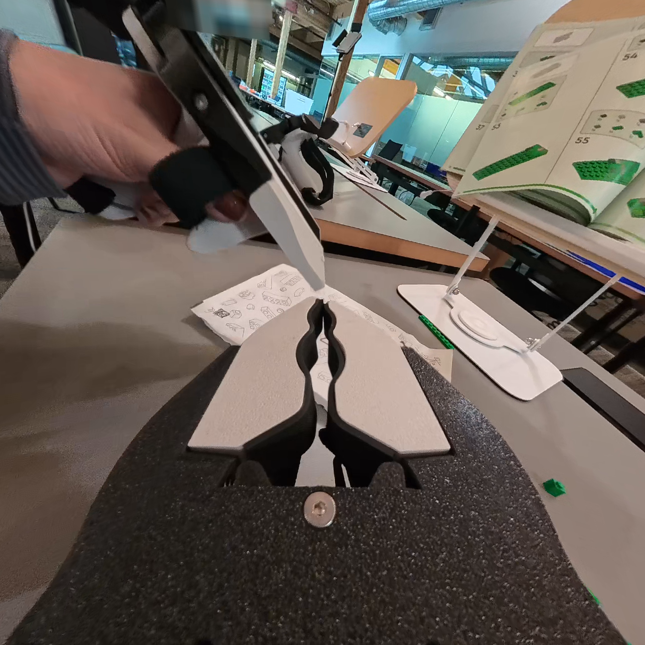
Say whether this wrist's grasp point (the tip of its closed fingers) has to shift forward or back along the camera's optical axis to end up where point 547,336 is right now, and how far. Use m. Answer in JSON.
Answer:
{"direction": "forward", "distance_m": 0.223}

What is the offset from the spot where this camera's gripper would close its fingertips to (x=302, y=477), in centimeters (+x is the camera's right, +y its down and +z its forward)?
(-1.2, 10.2, 1.9)

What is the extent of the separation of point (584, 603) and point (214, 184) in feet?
0.517

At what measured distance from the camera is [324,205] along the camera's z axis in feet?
1.586

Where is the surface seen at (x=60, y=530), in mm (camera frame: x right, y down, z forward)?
(-109, 87, 113)

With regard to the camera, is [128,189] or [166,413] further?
[128,189]

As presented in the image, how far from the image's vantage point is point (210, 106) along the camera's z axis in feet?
0.344

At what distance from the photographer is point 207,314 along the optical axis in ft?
0.756

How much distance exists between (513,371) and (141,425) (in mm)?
396

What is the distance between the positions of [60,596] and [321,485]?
138 millimetres

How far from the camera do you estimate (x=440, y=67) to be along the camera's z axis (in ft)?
16.009

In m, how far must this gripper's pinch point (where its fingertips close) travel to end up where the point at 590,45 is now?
0.418

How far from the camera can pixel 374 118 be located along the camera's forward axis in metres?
0.773

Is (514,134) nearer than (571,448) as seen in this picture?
No

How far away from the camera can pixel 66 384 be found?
0.516ft

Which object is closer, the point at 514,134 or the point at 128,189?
the point at 128,189

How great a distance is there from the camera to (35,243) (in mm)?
313

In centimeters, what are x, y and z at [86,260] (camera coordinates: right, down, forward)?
(-20.9, -5.5, 24.1)

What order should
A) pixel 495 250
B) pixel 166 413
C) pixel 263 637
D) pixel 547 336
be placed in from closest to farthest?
pixel 263 637 → pixel 166 413 → pixel 547 336 → pixel 495 250

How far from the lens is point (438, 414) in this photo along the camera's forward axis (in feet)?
0.235

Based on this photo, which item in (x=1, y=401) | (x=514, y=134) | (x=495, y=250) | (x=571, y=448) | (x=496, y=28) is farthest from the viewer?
(x=496, y=28)

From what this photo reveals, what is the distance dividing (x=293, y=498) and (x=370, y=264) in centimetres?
45.3

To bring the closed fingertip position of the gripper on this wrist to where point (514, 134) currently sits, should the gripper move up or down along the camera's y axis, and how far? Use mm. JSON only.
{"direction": "up", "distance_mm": 201}

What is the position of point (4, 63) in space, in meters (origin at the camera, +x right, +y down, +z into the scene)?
(-0.127, -0.104, 0.108)

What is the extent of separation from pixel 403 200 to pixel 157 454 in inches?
135.97

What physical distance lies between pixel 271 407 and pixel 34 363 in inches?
7.05

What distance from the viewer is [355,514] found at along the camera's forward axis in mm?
49
